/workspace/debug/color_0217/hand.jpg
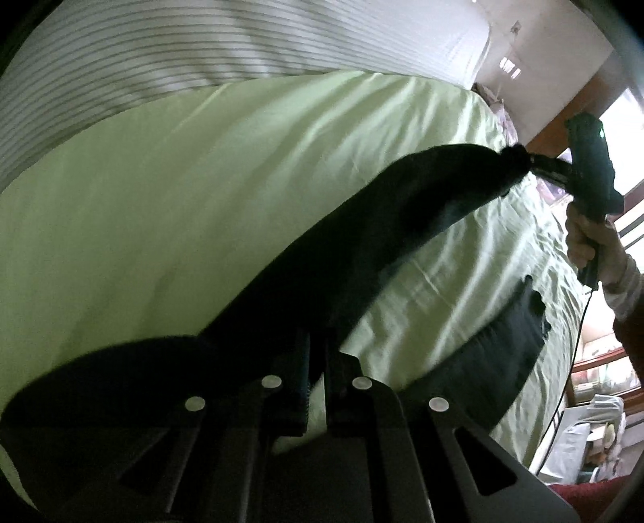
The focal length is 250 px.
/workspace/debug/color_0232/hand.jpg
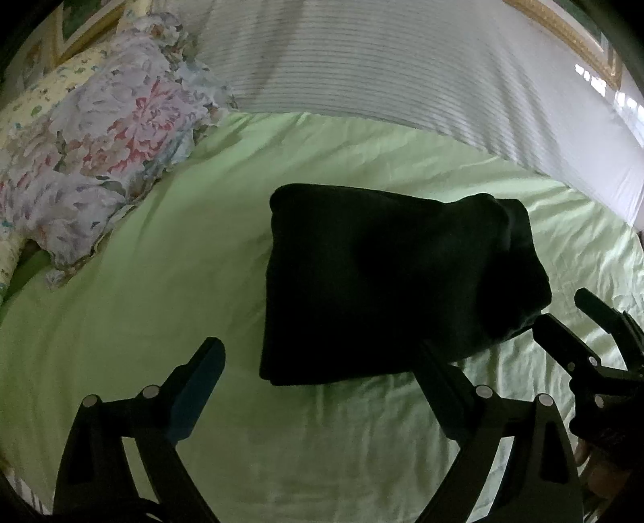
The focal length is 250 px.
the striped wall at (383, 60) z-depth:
27.4 cm
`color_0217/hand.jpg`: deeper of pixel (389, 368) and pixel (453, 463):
pixel (389, 368)
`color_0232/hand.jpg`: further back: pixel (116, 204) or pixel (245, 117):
pixel (245, 117)
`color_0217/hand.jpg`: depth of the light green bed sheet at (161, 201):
17.1 cm
